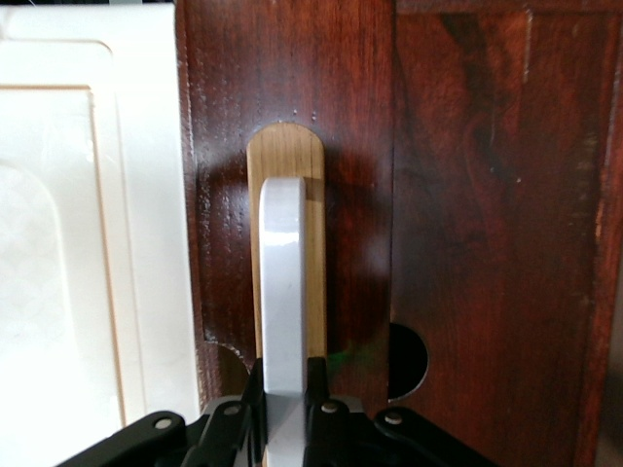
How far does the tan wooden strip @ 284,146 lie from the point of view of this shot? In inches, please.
Maybe 6 inches.

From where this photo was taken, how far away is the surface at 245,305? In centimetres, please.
It's 18 centimetres away.

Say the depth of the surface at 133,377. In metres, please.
0.19 metres.

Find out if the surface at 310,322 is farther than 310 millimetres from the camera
no

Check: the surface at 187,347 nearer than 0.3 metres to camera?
yes

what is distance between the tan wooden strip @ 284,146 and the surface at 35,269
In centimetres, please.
roughly 14 centimetres

